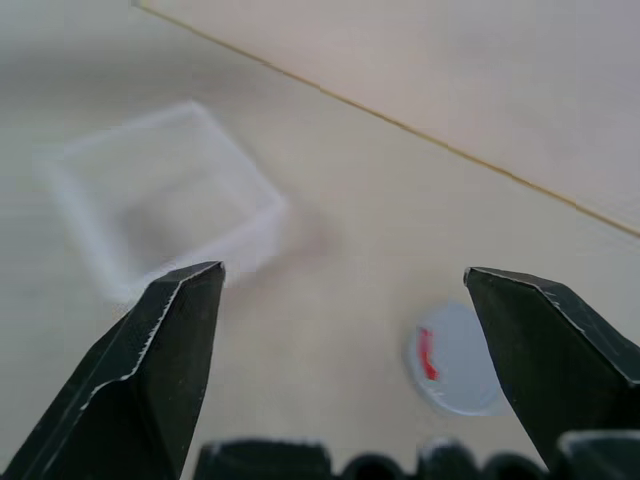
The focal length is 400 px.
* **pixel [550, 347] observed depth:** 7.0cm
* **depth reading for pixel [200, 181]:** 21.6cm
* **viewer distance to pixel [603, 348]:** 6.1cm
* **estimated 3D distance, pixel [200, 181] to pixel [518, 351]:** 18.1cm
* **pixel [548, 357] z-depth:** 7.0cm
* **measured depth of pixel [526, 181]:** 24.6cm
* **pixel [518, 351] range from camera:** 7.9cm
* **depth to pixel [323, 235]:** 19.9cm
